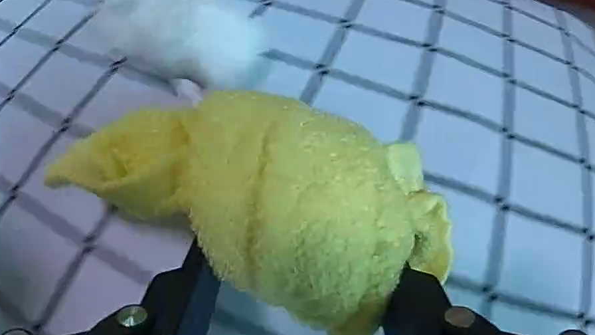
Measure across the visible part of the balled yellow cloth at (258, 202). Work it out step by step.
True span ≈ 4.9 cm
Edges: (216, 275), (314, 107)
Span in pixels = √((314 − 216)² + (275 − 107)²) = 194 px
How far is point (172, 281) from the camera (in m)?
0.09
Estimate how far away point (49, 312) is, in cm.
11.2
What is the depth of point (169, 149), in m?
0.11
